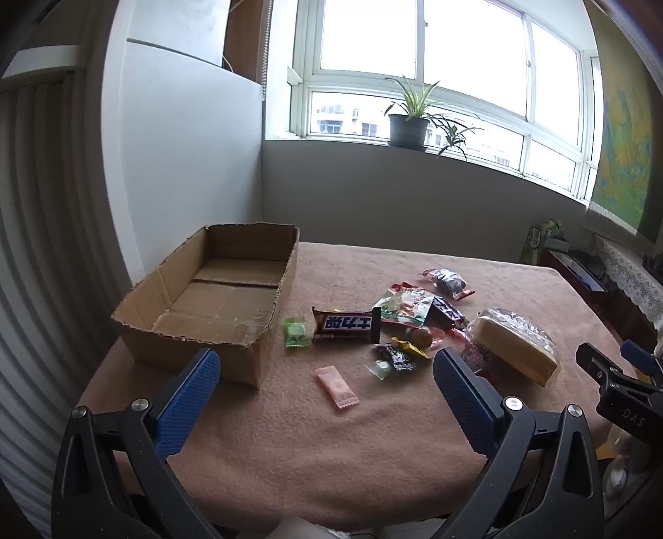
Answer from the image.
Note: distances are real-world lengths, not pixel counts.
Q1. Checking: how far is pixel <240, 361> from pixel <280, 110>?
A1. Around 101.6 centimeters.

Q2. distance camera pixel <354, 107>
A2. I'd say 131.4 centimeters.

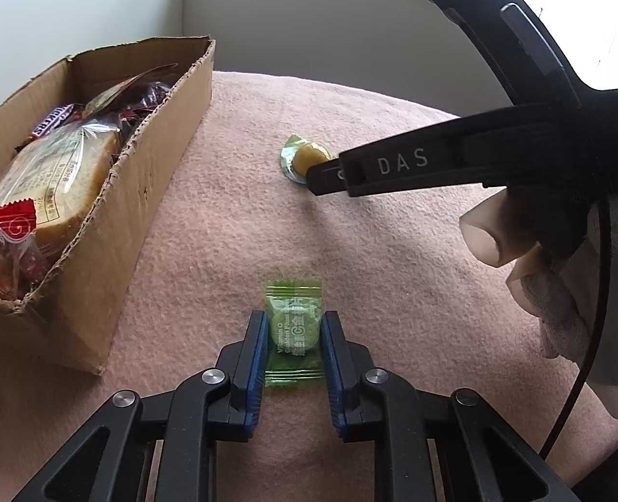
Q3. Checking: how far is pixel <364, 48> from pixel <467, 52>?
A3. Around 28.7 centimeters.

Q4. distance camera pixel <288, 95>
A4. I'd say 26.5 centimeters.

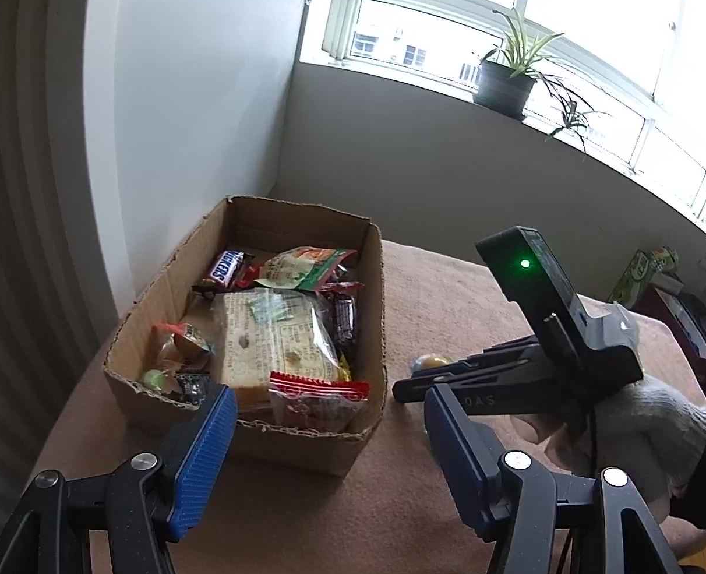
Q5. Checking: how far is pixel <280, 186> from pixel <205, 143>?
A5. Around 47.9 centimeters.

Q6. distance camera pixel <514, 43>
A6. I'd say 67.6 centimeters.

